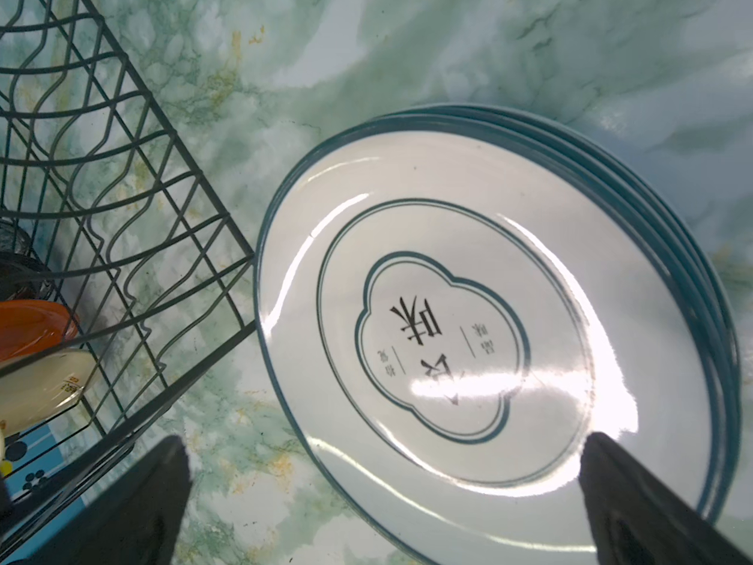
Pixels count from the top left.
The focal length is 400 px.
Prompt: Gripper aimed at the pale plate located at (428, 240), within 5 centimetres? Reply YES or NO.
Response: YES.

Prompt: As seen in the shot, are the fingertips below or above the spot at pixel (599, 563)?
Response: Above.

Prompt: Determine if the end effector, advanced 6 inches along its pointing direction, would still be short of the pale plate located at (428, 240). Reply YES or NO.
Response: NO.

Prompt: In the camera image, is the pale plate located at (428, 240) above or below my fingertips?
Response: Above.

